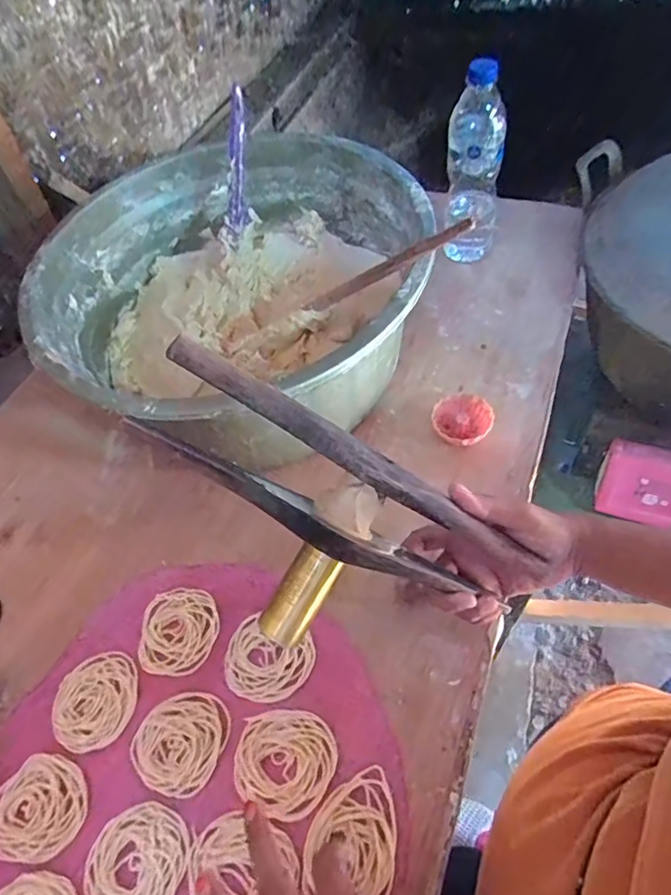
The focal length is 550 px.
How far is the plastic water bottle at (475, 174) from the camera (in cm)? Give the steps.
Opposite edges: (486, 58), (461, 263)
True size: about 24.9 cm
Apparent size = sqrt((486 - 461)^2 + (263 - 58)^2) = 207 px
Depth = focal length * true size / apparent size = 550 * 24.9 / 207 = 66.2 cm
